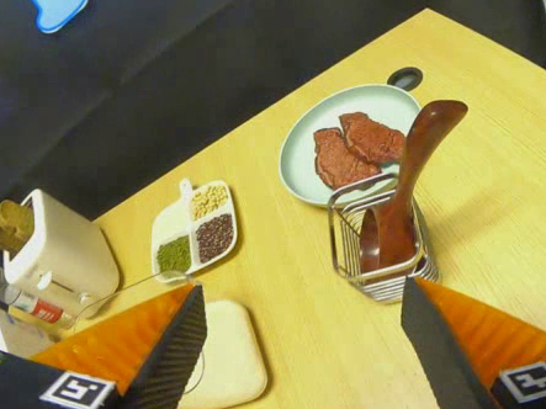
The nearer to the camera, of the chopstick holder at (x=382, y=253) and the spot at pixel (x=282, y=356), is the chopstick holder at (x=382, y=253).
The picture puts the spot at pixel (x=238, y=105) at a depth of 75.2 cm.
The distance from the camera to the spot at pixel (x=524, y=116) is 37.2 cm.
